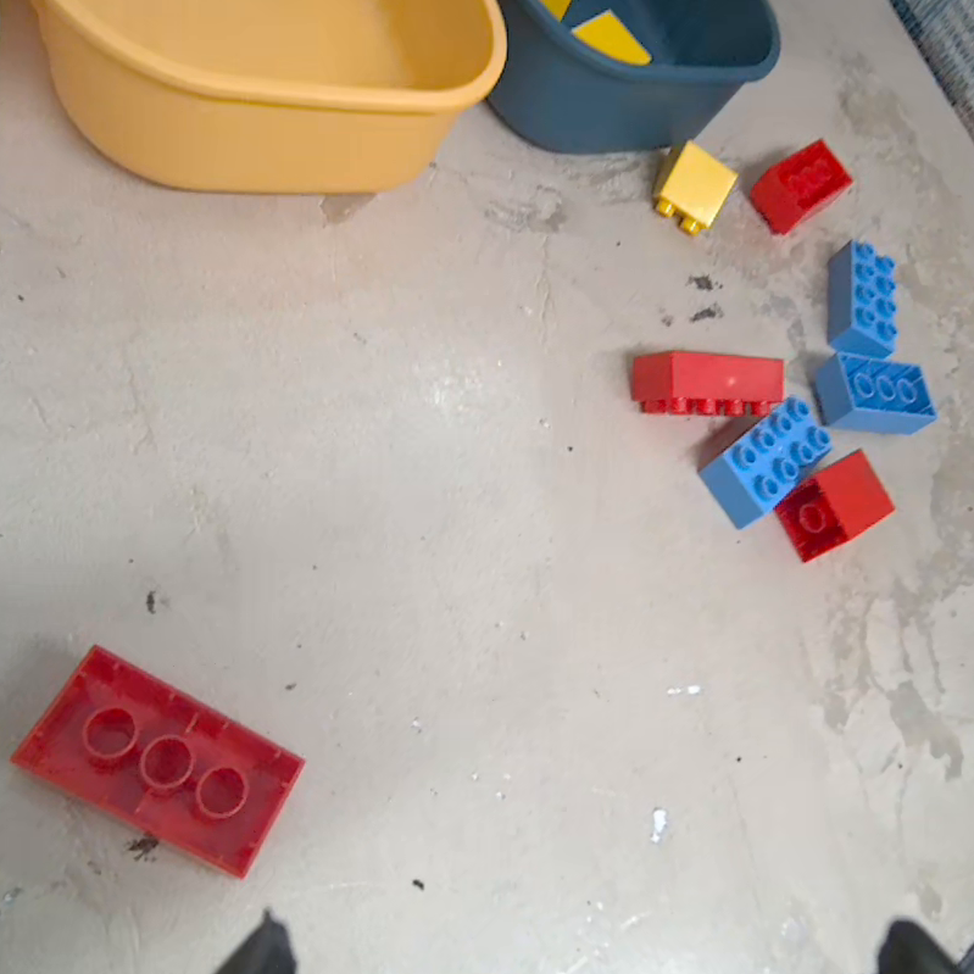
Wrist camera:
1. In an unmirrored copy of the camera image, which side of the yellow brick at x=699, y=182 would the red lego at x=131, y=745 appear on: left or right?
left
2. If an outpainting tool extended the scene outward past the red lego at x=131, y=745, away from the yellow brick at x=699, y=182, which border would grow, right or left?
left
3. Which side of the blue brick at x=780, y=445 would you tap to send it toward the middle of the picture, left or right?
right
